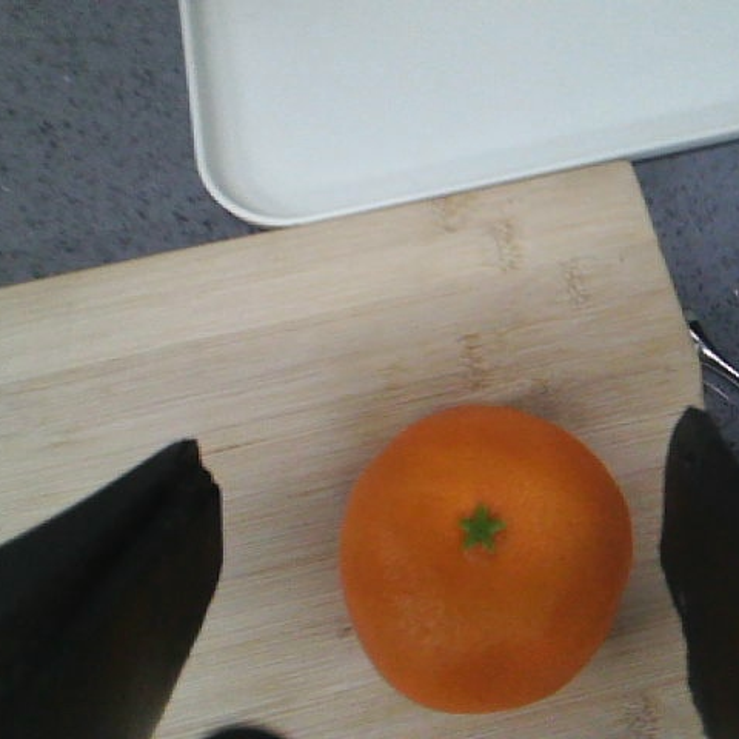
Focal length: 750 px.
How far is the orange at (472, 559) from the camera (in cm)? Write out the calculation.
Real size ≈ 7.0 cm
Edges: (341, 559), (630, 559)
Size in the image = 630 − 341 = 289 px
Depth = focal length × real size ÷ size in the image = 750 × 7.0 ÷ 289 = 18.2 cm
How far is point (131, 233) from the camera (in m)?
0.277
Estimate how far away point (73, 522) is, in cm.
8.2
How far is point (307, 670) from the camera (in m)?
0.217
